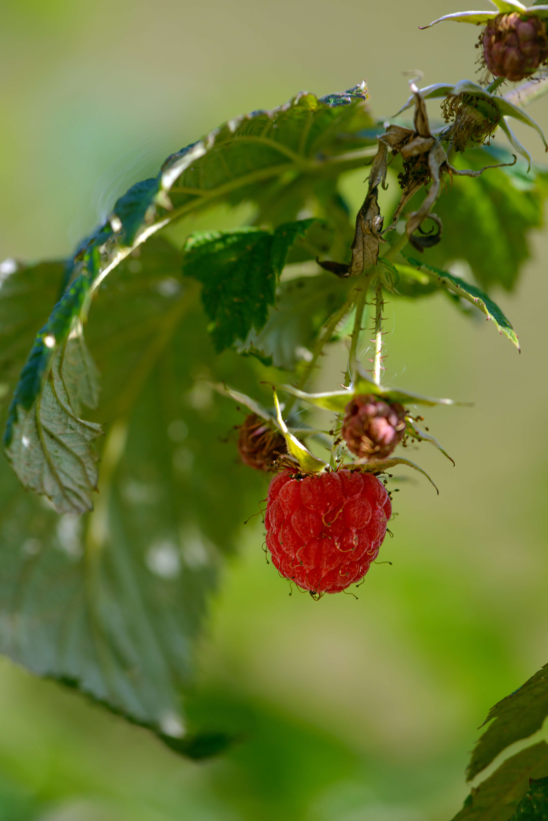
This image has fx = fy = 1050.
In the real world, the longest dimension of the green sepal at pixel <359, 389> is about 24 mm.
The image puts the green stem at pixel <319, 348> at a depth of 152 mm.
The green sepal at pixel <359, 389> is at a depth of 132 mm.
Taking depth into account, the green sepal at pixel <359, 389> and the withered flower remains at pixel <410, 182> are 30 mm apart.
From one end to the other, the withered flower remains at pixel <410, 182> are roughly 25 mm.
